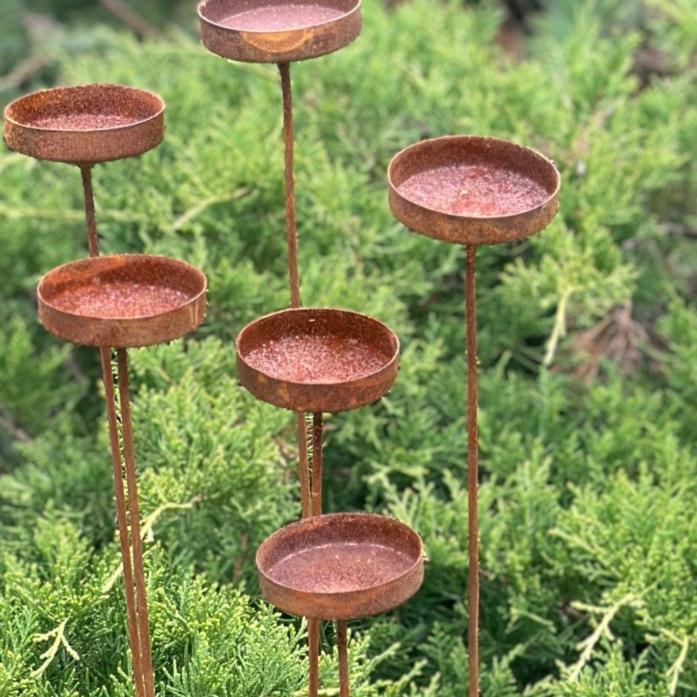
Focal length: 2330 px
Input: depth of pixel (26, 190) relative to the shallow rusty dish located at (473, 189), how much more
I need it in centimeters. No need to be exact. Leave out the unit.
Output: 33
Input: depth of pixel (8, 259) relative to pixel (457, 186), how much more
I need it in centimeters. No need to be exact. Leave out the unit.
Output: 35
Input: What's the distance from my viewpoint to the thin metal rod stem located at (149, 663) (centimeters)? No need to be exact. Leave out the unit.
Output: 71
